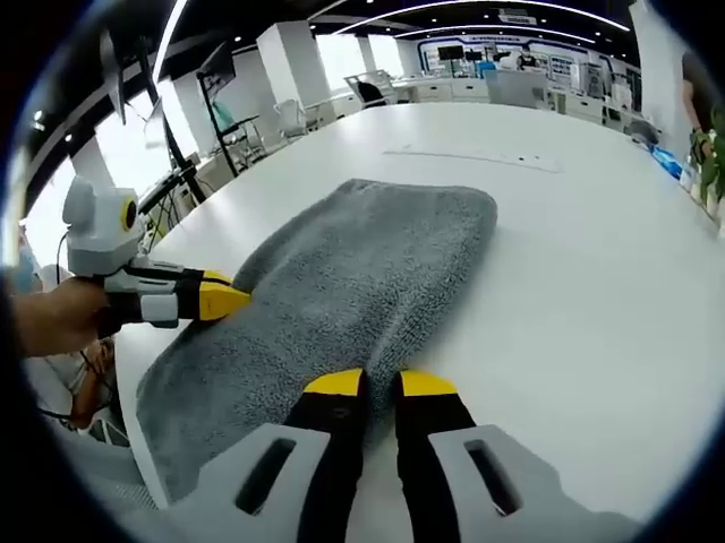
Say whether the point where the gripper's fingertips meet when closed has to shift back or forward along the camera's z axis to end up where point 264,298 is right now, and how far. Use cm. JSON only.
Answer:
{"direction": "forward", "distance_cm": 3.8}

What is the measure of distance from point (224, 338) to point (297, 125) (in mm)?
3243

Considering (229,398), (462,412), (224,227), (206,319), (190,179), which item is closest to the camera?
(462,412)

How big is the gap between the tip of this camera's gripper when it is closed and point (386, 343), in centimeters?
1.8

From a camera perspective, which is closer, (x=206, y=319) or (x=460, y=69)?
(x=206, y=319)

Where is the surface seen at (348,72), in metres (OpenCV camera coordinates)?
(-0.575, -4.291, 4.059)

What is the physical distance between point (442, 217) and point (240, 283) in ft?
0.578

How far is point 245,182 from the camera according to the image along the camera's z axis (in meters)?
0.508

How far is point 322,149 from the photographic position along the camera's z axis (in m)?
0.513

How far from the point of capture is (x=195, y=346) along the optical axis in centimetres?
14.2

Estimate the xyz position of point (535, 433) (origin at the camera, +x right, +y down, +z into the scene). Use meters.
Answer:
(0.085, 0.090, 0.080)

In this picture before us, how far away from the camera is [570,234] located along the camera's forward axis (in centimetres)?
16.7

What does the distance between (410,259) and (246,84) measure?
204.12 inches

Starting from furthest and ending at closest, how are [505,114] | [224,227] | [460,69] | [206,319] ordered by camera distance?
[460,69]
[505,114]
[224,227]
[206,319]

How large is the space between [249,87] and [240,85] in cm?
20.2

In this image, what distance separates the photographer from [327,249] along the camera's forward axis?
0.609ft

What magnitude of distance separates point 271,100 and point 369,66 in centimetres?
260.3

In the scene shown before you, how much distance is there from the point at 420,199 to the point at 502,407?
0.551 feet

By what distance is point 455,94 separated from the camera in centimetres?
192.6

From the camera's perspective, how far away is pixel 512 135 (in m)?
0.370

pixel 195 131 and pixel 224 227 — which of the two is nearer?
pixel 224 227

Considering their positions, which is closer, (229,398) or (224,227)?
(229,398)

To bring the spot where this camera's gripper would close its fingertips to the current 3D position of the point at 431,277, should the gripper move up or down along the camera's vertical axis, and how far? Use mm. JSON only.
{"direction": "up", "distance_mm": 48}

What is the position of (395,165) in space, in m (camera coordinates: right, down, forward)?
(0.033, -0.149, 0.338)

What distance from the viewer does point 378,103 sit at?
2008 millimetres

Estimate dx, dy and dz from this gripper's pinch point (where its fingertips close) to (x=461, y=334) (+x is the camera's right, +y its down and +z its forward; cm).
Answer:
(4.3, -1.2, 0.9)

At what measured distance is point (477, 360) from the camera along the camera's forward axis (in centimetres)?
12.2
